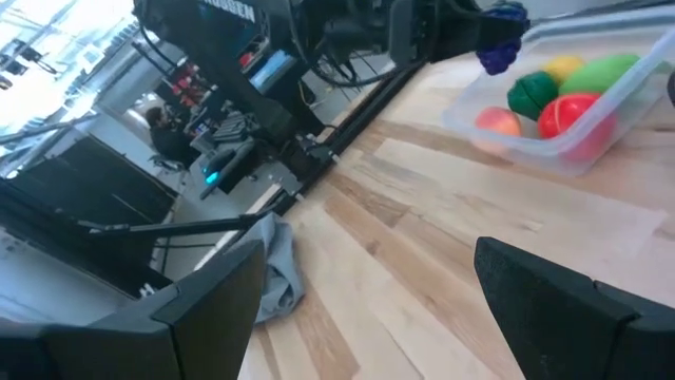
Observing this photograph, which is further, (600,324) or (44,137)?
(44,137)

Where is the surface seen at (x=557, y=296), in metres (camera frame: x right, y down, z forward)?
(0.046, 0.022, 0.071)

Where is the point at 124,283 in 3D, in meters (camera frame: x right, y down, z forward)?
(-0.390, 0.168, 0.621)

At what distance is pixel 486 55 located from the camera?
32.0 centimetres

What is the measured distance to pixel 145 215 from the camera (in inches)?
177.77

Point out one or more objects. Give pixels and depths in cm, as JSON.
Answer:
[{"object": "red fruit", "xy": [565, 114], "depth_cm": 30.7}]

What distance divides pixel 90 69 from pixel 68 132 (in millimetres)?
860

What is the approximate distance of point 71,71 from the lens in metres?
4.258

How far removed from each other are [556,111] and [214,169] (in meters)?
0.951

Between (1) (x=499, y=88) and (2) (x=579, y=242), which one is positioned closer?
(2) (x=579, y=242)

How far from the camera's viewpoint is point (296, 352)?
0.415 m

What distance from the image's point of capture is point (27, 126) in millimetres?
4179

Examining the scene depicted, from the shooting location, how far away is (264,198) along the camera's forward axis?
2.657ft

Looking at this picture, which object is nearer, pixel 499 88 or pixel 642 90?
pixel 642 90

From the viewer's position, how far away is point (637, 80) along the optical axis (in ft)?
0.881

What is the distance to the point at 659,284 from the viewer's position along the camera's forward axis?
229mm

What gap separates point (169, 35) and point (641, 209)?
0.610 m

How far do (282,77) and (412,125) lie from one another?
59.0cm
